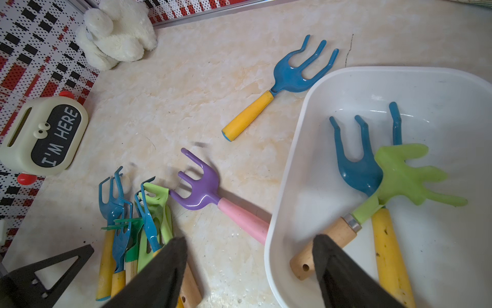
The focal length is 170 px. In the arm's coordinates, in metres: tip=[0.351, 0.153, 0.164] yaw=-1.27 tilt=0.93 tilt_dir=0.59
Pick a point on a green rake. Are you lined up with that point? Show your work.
Green rake: at (407, 173)
Where the gripper would land if lowered vertically: (284, 241)
Error right in the image ≈ 0.129 m
Error up in the image ≈ 0.061 m
Image right, in the arm's axes = (cos(yaw), sin(yaw)) = (cos(-1.27), sin(-1.27)) = (0.296, -0.955)
Image up, in the arm's axes = (-sin(yaw), cos(yaw)) = (0.955, 0.296)
Move = error right × image right + error up × image up = 0.129 × (0.296, -0.955) + 0.061 × (0.955, 0.296) = (0.096, -0.105) m
New position = tip + move = (0.351, 0.153) + (0.096, -0.105) = (0.447, 0.048) m
Length of the move = √(0.096² + (-0.105)²) = 0.142 m
Lined up (within 0.02 m)? 0.142 ≥ 0.02, so no
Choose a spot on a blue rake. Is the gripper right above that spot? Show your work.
Blue rake: at (359, 170)
Where the gripper would land if lowered vertically: (284, 241)
Error right in the image ≈ 0.091 m
Error up in the image ≈ 0.072 m
Image right, in the arm's axes = (cos(yaw), sin(yaw)) = (cos(-1.27), sin(-1.27)) = (0.296, -0.955)
Image up, in the arm's axes = (-sin(yaw), cos(yaw)) = (0.955, 0.296)
Move = error right × image right + error up × image up = 0.091 × (0.296, -0.955) + 0.072 × (0.955, 0.296) = (0.096, -0.066) m
New position = tip + move = (0.351, 0.153) + (0.096, -0.066) = (0.447, 0.087) m
Length of the move = √(0.096² + (-0.066)²) = 0.116 m
Lined up (within 0.02 m)? 0.116 ≥ 0.02, so no
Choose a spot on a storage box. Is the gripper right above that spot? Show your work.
Storage box: at (319, 112)
Where the gripper would land if lowered vertically: (284, 241)
Error right in the image ≈ 0.059 m
Error up in the image ≈ 0.149 m
Image right, in the arm's axes = (cos(yaw), sin(yaw)) = (cos(-1.27), sin(-1.27)) = (0.296, -0.955)
Image up, in the arm's axes = (-sin(yaw), cos(yaw)) = (0.955, 0.296)
Move = error right × image right + error up × image up = 0.059 × (0.296, -0.955) + 0.149 × (0.955, 0.296) = (0.160, -0.012) m
New position = tip + move = (0.351, 0.153) + (0.160, -0.012) = (0.511, 0.141) m
Length of the move = √(0.160² + (-0.012)²) = 0.160 m
Lined up (within 0.02 m)? 0.160 ≥ 0.02, so no
